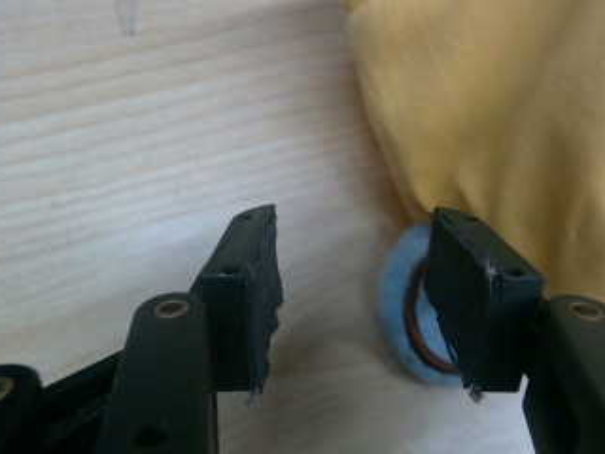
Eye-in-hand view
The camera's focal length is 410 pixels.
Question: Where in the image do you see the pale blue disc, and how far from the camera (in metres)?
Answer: column 401, row 320, 0.134 m

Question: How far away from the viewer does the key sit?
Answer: No key in view, so I can't say.

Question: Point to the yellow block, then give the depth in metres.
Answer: I don't see a yellow block.

